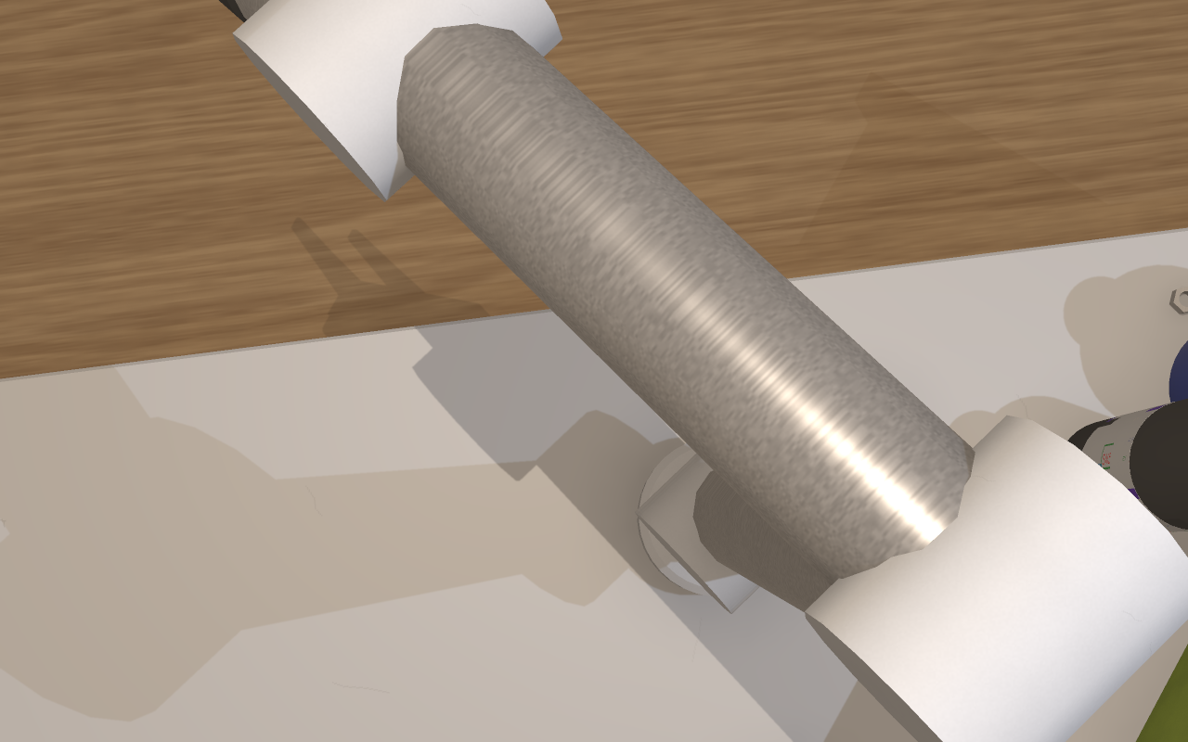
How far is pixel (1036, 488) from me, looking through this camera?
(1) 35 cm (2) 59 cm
(1) 35 cm
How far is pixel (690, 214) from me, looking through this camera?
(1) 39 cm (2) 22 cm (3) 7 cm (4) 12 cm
(1) 39 cm
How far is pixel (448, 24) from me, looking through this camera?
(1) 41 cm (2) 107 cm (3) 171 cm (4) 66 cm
(1) 41 cm
